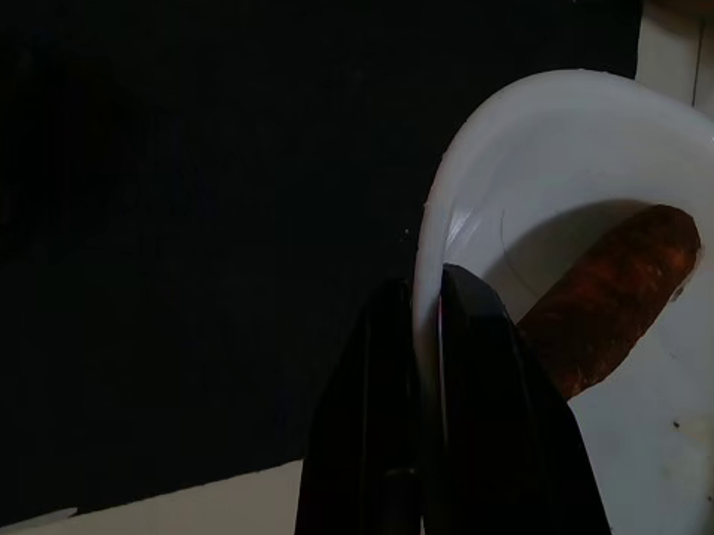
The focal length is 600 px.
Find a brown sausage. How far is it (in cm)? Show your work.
Position in the image: (588, 321)
Opposite edges: (579, 259), (648, 327)
Span in pixels = √((648 - 579)² + (327 - 259)²) = 97 px
Physical span ≈ 2.2 cm
Distance = focal length · physical span / span in pixels = 600 · 2.2 / 97 = 13.6 cm
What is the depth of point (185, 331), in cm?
59.1
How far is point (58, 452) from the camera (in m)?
0.571
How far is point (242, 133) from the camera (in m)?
0.578
